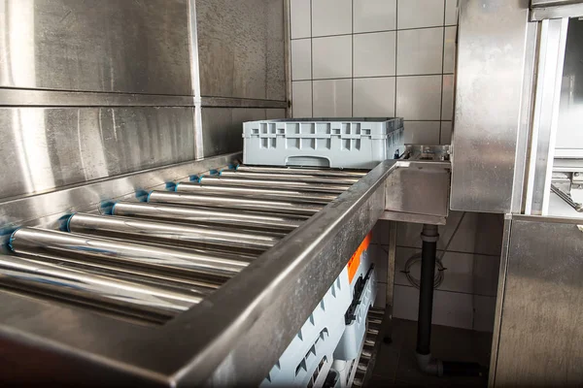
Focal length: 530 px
Euclidean distance the metal roller at [124, 252] to the gray plastic dish rack at [323, 143]	88cm
Euclidean distance the point at [191, 5] to the black drain pipe at [428, 311]	146cm
Euclidean distance the point at [214, 2] to the point at [507, 113]	109cm
the black drain pipe at [428, 311] depth (from camera)	213cm
front-most of the gray plastic dish rack at [323, 143], the metal roller at [124, 252]	the metal roller
the point at [97, 148] depth estimate	146cm
